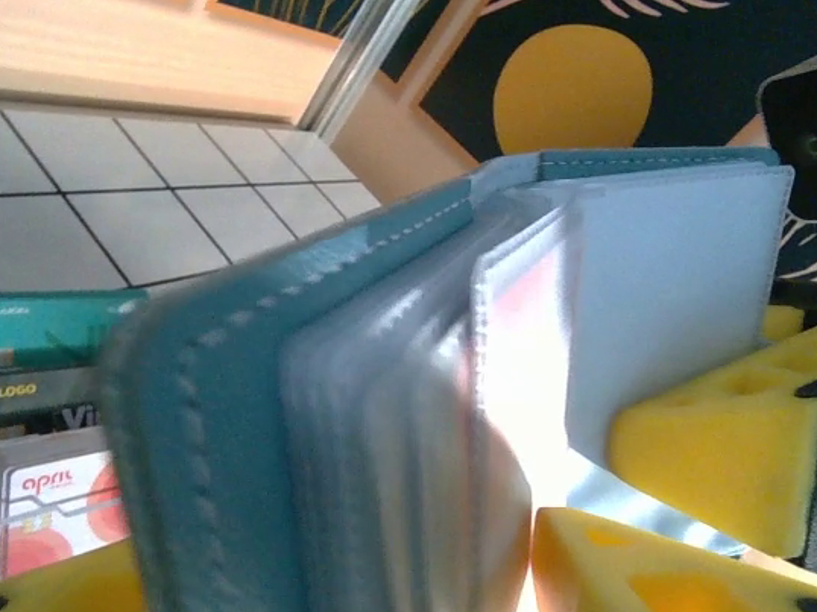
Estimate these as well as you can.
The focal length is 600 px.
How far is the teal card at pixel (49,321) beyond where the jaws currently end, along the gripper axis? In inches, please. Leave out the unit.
7.5
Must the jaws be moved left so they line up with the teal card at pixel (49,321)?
yes
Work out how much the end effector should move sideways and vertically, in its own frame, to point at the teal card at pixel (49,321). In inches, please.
6.6 to the left, 2.3 down
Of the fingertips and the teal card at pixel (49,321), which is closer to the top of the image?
the teal card at pixel (49,321)
